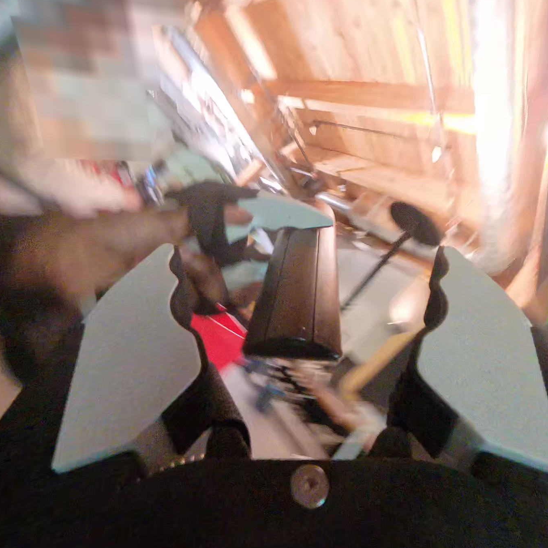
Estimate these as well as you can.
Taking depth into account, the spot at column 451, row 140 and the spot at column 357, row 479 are 398 cm apart.
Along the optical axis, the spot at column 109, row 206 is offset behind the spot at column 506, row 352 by 102 cm.
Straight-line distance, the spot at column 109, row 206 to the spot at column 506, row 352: 119 cm.
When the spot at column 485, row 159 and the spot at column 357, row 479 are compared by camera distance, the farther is the spot at column 485, row 159.
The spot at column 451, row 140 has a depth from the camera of 323 cm.
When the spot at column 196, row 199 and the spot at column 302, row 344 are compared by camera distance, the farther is the spot at column 196, row 199.
